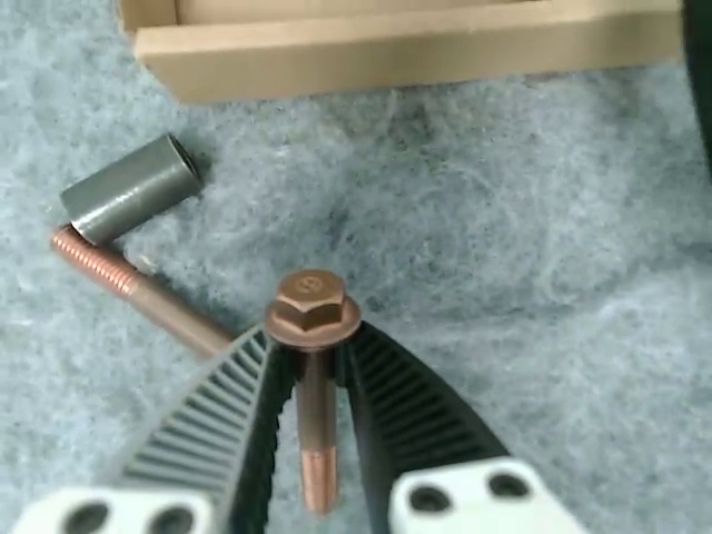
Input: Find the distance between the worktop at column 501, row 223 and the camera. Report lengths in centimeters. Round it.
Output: The camera sees the worktop at column 501, row 223 at a depth of 14 cm.
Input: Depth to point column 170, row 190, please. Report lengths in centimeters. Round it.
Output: The z-distance from the camera to point column 170, row 190 is 14 cm.
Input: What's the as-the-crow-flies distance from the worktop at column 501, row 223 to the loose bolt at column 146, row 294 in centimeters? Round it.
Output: The vector from the worktop at column 501, row 223 to the loose bolt at column 146, row 294 has a length of 10 cm.
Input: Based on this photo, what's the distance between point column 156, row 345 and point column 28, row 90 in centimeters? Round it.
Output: Taking depth into account, point column 156, row 345 and point column 28, row 90 are 9 cm apart.
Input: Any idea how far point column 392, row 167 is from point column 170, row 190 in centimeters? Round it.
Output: Point column 392, row 167 and point column 170, row 190 sit about 6 cm from each other.
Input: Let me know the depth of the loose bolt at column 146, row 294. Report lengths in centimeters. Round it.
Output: The camera sees the loose bolt at column 146, row 294 at a depth of 14 cm.
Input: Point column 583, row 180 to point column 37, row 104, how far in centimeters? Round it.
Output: The real-world distance between point column 583, row 180 and point column 37, row 104 is approximately 16 cm.
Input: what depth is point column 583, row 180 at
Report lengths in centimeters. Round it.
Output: In camera coordinates, point column 583, row 180 has a depth of 14 cm.
